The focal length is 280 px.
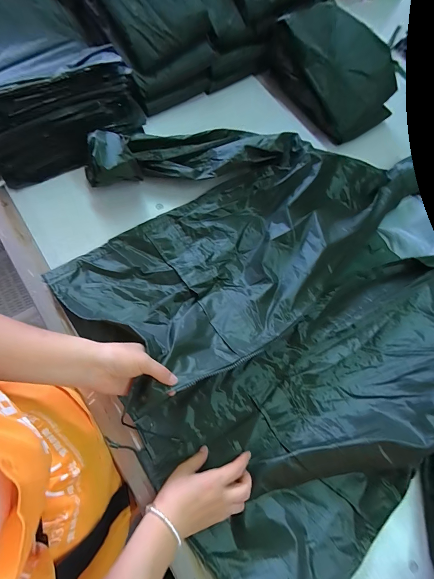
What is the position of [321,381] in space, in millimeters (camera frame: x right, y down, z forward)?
(179, 158, 478)

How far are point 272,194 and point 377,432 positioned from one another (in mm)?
453

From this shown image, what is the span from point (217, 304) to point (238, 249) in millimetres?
129

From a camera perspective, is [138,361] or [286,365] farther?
[286,365]

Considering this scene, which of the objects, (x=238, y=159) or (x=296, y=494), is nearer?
(x=296, y=494)

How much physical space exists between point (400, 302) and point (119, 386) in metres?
0.50

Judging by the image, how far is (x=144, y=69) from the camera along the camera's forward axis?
0.61 m

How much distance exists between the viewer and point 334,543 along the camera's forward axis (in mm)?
392

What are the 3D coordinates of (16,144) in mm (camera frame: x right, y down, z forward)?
(-364, -262, 504)

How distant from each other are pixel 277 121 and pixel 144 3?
380 mm

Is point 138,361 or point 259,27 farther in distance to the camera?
point 259,27

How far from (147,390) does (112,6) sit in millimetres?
776

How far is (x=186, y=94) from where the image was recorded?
0.67 m

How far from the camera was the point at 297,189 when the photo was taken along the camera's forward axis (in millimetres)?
543

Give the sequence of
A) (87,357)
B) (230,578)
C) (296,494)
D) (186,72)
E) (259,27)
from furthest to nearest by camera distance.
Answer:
(259,27)
(186,72)
(296,494)
(230,578)
(87,357)

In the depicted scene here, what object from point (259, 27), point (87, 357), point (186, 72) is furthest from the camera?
point (259, 27)

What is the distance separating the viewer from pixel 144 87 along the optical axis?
602 mm

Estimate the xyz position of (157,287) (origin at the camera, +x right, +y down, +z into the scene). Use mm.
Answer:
(-109, -4, 504)

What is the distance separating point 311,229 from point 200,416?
1.257ft

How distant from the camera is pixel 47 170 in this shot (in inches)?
21.51

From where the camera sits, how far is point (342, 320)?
50.5 cm

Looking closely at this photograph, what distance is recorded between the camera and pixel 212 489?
13.68 inches

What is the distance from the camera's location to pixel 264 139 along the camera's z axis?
1.831ft
